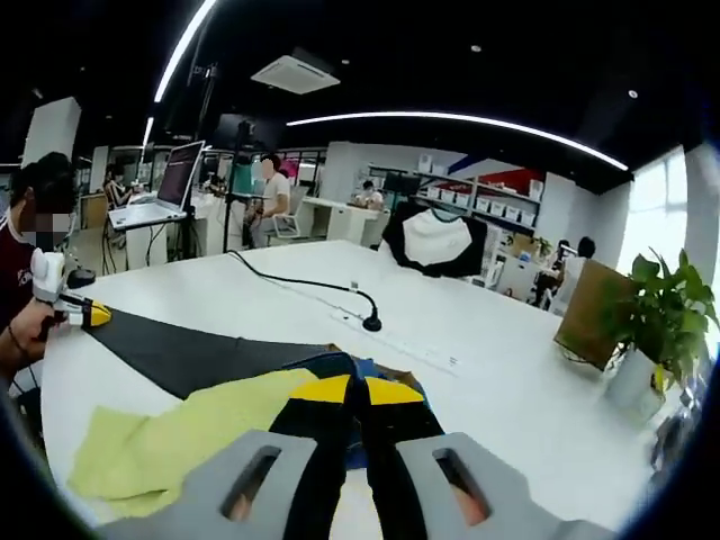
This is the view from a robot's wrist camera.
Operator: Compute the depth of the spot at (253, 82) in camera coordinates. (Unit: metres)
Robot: 2.52 metres.
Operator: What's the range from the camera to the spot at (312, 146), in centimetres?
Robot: 633 centimetres.
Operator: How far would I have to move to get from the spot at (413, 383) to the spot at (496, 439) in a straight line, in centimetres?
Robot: 15 centimetres.
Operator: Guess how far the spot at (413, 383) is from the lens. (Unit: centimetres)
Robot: 30 centimetres.
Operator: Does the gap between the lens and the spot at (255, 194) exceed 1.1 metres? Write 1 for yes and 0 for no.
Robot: 1
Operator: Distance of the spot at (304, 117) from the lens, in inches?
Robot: 161 inches.
